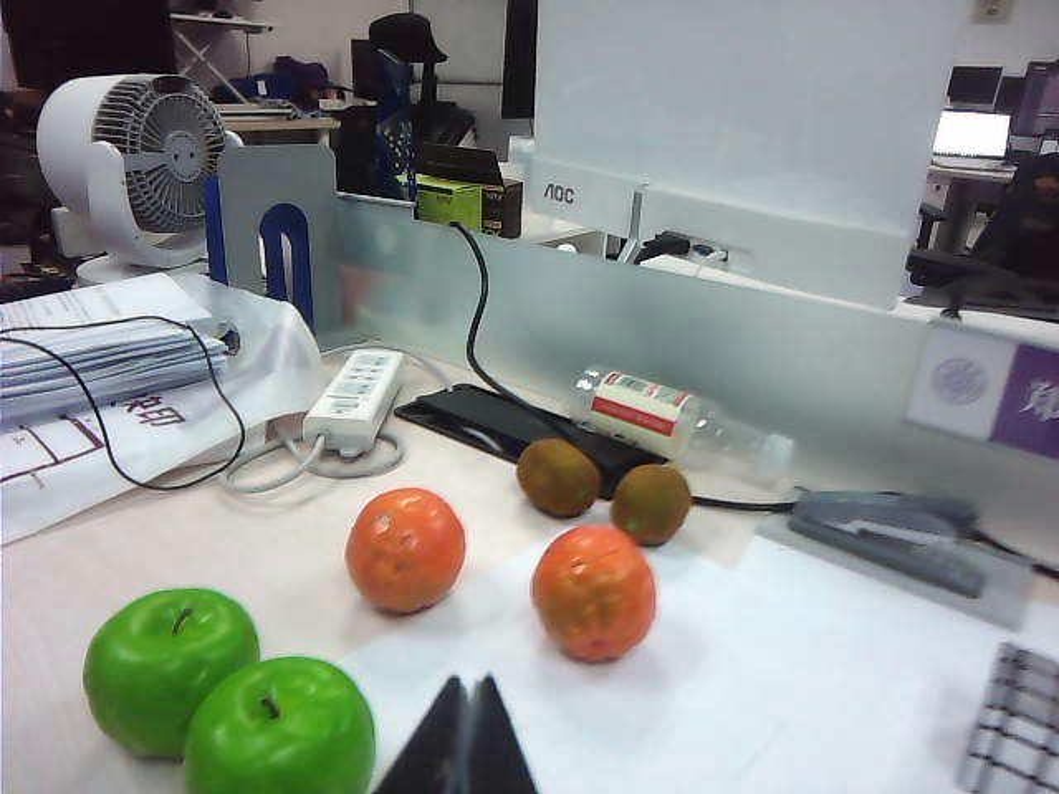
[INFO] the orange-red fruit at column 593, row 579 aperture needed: 7 centimeters
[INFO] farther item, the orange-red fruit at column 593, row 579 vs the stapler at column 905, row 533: the stapler
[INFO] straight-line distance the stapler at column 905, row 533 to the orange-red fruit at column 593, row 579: 26 centimeters
